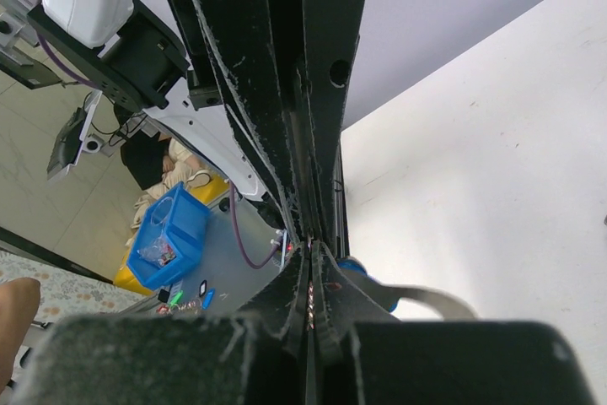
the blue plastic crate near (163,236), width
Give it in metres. roughly 0.245 metres
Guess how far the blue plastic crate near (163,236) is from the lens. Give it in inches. Approximately 32.9 inches.
